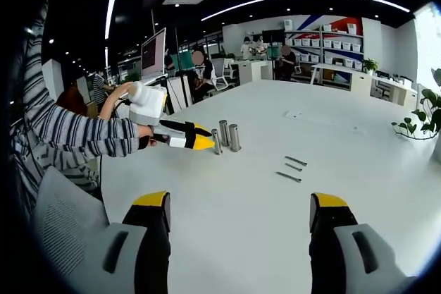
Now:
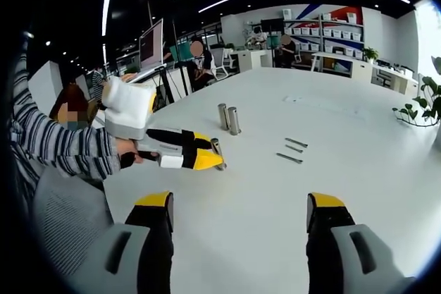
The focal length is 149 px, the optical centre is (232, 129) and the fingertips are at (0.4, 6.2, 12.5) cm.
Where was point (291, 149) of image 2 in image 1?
[290, 168]
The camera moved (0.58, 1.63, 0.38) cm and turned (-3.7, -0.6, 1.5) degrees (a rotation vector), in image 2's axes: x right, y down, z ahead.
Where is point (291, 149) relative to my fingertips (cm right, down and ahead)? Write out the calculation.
Match in image 1: (290, 168)
Lens distortion: small
Without the rotation = (290, 168) rotated by (3.7, 0.6, -1.5) degrees = (292, 156)
Parallax in y = 156 - 149 = 7 px, too small to triangulate
Depth: about 28.1 cm
Right of the camera: about 11.7 cm
Down from the camera: about 4.1 cm
From the fingertips = (right, down, depth) - fingertips = (11.7, 4.1, 28.1) - (0.4, 6.2, 12.5) = (11.3, -2.1, 15.6) cm
If I closed now, would that point be between the fingertips? no
